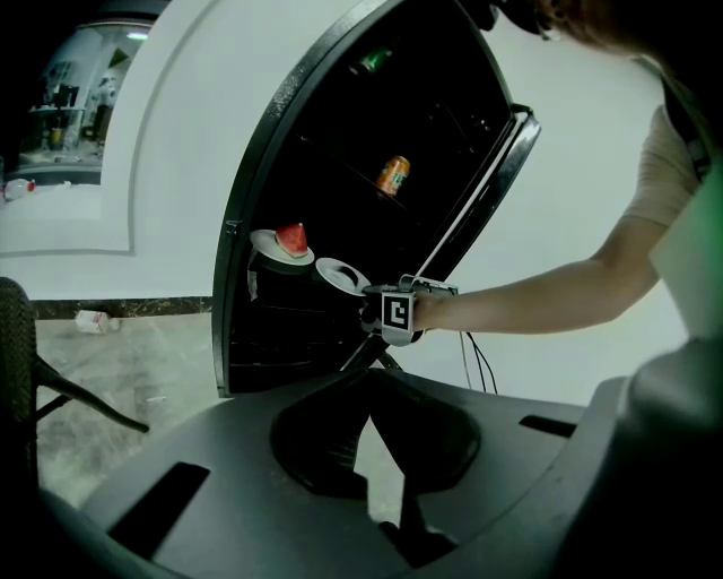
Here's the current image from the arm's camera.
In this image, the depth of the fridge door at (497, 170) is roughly 25 centimetres.
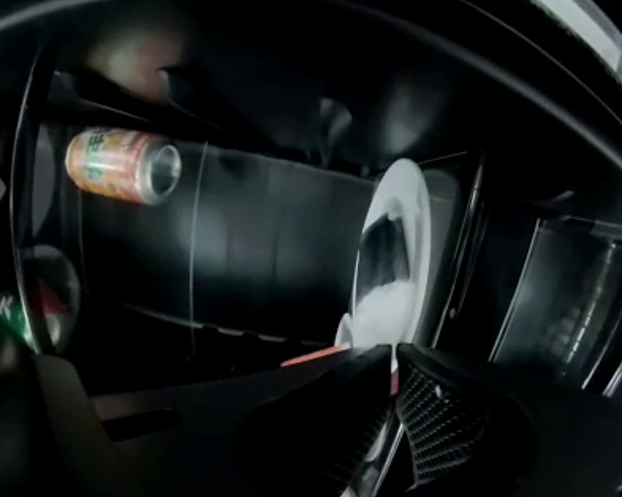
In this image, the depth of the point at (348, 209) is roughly 30 centimetres.
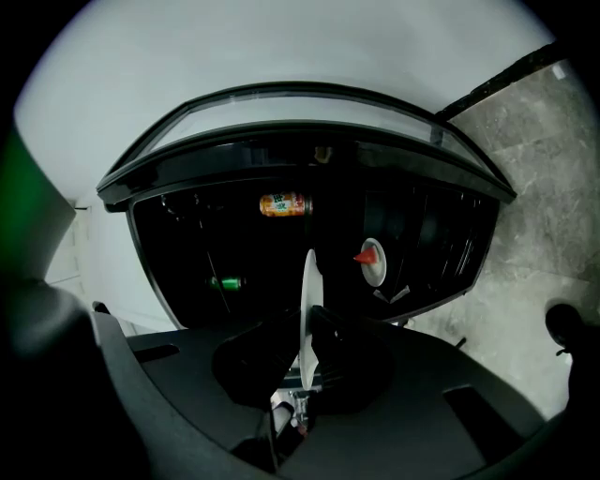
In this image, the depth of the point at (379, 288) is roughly 37 centimetres.
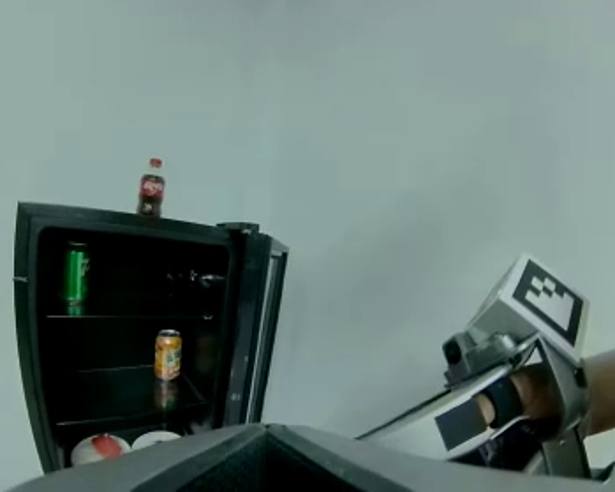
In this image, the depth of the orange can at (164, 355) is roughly 51 centimetres.
